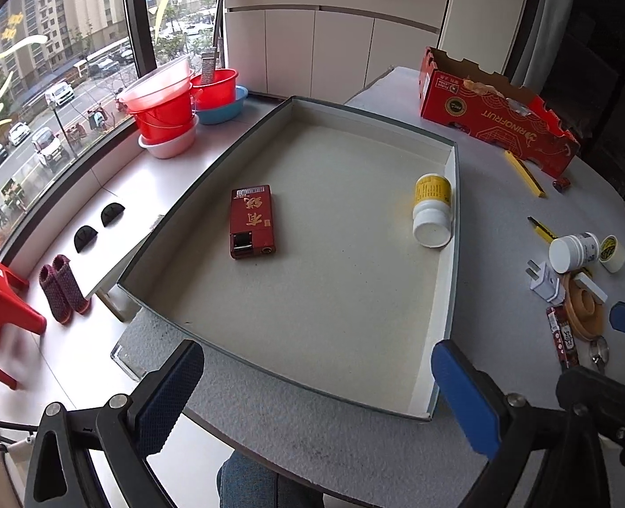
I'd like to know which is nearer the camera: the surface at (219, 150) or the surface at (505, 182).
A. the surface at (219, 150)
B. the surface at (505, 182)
B.

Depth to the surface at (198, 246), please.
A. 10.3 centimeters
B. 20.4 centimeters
B.

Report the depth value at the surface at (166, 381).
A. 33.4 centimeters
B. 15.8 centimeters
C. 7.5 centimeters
C.

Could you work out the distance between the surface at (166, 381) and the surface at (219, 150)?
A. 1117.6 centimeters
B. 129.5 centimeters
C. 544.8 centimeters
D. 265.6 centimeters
B.

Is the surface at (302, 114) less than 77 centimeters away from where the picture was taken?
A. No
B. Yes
B.

